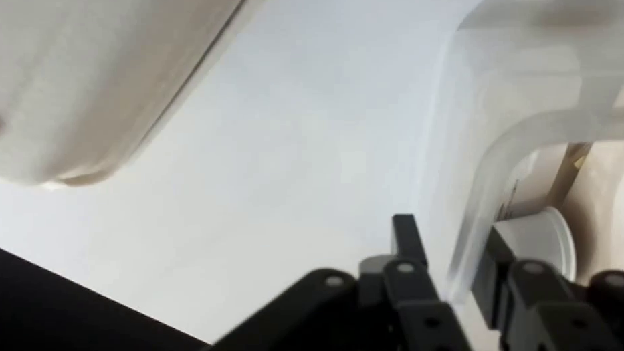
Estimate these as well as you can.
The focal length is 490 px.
white cup pixel: (549, 232)
